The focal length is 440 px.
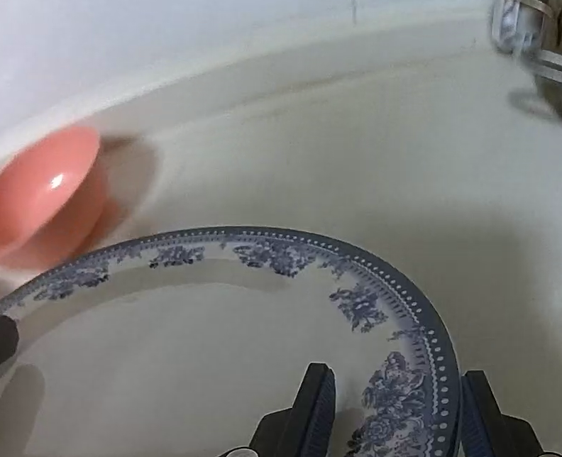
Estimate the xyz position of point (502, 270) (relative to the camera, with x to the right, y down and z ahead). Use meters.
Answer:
(0.114, 0.021, 0.204)

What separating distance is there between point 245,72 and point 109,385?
26.3 cm

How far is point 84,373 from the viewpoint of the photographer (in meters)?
0.175

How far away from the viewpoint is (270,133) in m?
0.326

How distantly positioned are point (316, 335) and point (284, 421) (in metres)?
0.051

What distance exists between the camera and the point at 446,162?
26.7 centimetres

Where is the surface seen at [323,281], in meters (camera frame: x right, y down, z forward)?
(0.014, 0.018, 0.148)

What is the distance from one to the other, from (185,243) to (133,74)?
223 mm

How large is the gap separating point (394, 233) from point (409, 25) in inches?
8.08

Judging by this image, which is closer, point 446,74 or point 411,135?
point 411,135

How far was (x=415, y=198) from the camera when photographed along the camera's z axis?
251 millimetres

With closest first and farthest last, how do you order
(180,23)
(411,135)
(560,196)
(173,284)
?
(173,284), (560,196), (411,135), (180,23)

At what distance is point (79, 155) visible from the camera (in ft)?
1.024

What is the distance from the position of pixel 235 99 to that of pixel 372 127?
12.4 centimetres

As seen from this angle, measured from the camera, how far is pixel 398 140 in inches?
11.43

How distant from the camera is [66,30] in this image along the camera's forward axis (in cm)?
30.0

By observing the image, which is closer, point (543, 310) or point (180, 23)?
point (543, 310)

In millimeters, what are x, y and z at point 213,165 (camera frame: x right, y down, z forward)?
(-51, -45, 316)

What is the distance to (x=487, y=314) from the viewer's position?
0.627 ft

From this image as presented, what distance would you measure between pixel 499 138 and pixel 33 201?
0.359m

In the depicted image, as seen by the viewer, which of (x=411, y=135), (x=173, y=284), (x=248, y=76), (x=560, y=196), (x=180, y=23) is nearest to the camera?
(x=173, y=284)

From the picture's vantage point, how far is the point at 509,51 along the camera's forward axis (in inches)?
13.56

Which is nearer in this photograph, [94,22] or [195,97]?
[94,22]
